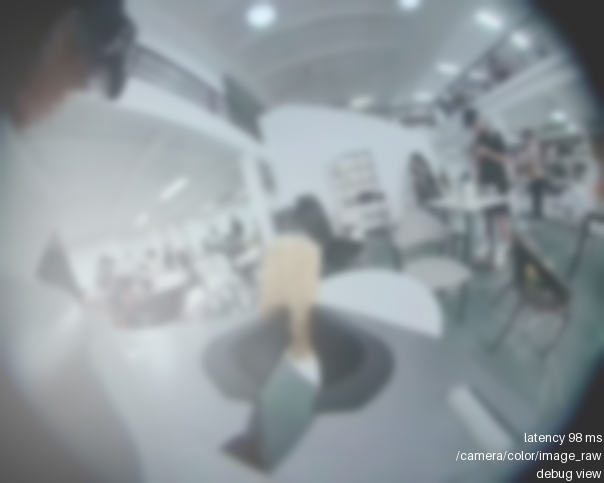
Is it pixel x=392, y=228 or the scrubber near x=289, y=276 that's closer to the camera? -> The scrubber near x=289, y=276
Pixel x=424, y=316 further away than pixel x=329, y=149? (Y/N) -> N
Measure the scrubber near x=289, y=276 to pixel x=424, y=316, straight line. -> Approximately 0.47 m
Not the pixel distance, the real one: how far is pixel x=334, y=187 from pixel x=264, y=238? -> Approximately 1.65 m
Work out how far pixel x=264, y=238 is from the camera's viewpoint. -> Approximately 2.54 m
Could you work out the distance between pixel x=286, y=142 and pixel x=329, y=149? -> Approximately 0.92 m
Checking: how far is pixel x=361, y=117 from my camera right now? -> Approximately 2.21 m
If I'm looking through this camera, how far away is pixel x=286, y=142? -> Approximately 2.66 m
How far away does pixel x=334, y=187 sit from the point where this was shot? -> Approximately 2.68 m
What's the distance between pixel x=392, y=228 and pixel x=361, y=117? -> Approximately 2.25 m
